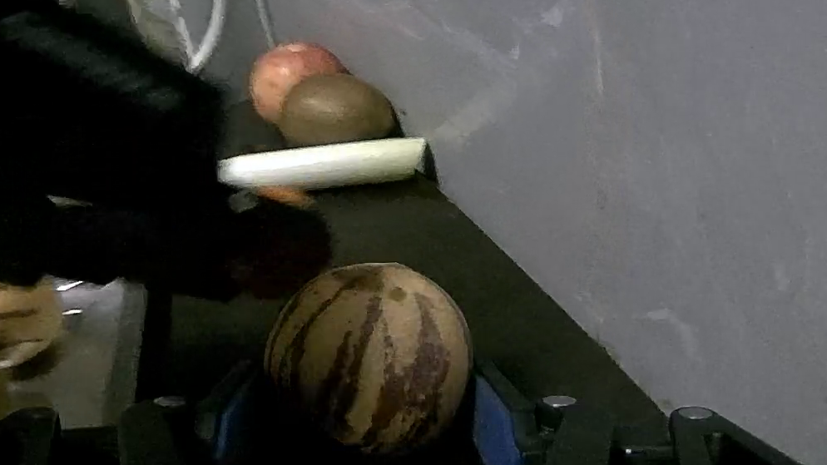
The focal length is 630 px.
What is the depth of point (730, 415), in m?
0.132
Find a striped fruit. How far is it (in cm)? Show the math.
Location: (369, 348)
Edges: (303, 288), (450, 421)
Size in the image = √((450 - 303)² + (421 - 288)²) = 198 px
Physical size ≈ 4.4 cm
Distance from the camera = focal length × physical size / size in the image = 630 × 4.4 / 198 = 14.0 cm
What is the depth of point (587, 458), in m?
0.078
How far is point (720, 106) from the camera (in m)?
0.108
